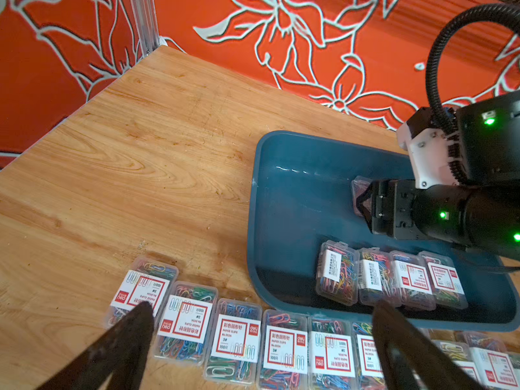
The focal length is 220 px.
[request] Where does the storage box seen at (x=288, y=209) sit laterally compared with the fingertips, in inches?
[reply] Right: 1.7 inches.
[request] how much further forward from the jaw tips to the storage box seen at (x=288, y=209)
I need it in inches.
[reply] 9.5 inches.
